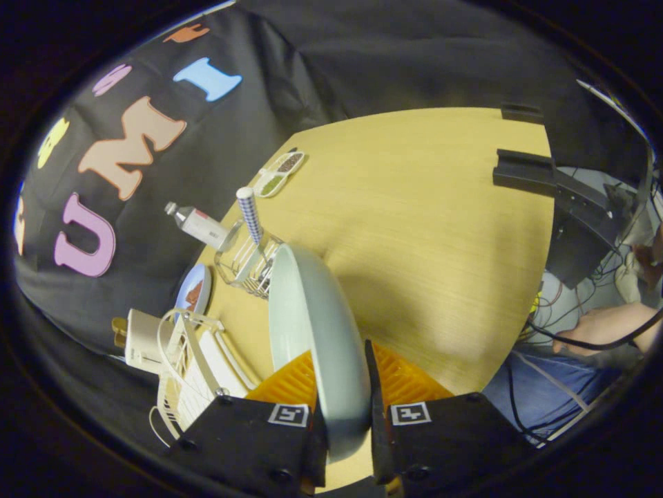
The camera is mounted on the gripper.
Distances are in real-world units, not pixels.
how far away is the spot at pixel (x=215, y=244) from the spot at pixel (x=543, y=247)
56.4 cm
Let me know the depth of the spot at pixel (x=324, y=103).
76.1 cm
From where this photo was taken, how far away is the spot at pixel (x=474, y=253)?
17.4 cm
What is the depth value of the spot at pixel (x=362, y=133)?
41.6 cm
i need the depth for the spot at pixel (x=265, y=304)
32.3 cm
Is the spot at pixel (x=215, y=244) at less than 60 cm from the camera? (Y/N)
Y
